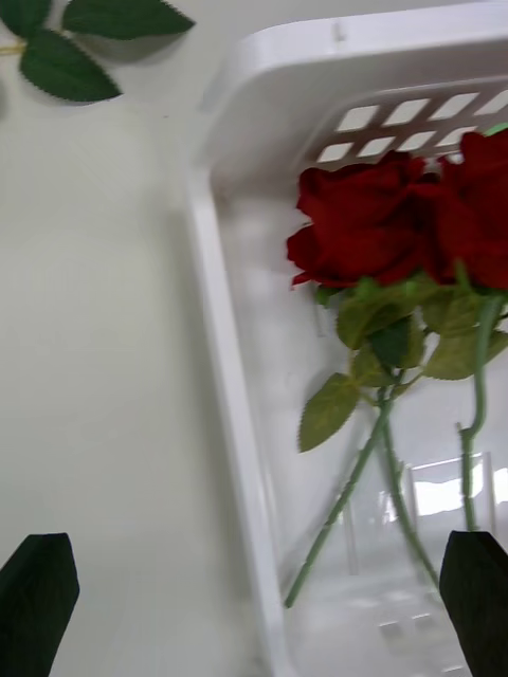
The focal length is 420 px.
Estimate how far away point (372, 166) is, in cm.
22.4
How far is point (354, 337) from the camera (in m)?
0.252
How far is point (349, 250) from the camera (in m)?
0.212
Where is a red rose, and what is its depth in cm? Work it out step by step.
Position in the image: (355, 222)
Edges: (310, 218), (418, 221)
Size in pixels = sqrt((418 - 310)^2 + (221 - 218)^2) = 108 px
Actual size: about 5.5 cm
Distance = focal length * actual size / size in pixels = 420 * 5.5 / 108 = 21.4 cm
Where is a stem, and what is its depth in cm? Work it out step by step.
Position in the image: (362, 459)
Edges: (287, 607), (391, 403)
Size in pixels = sqrt((391 - 287)^2 + (607 - 403)^2) = 229 px
Actual size: about 16.0 cm
Distance = focal length * actual size / size in pixels = 420 * 16.0 / 229 = 29.3 cm
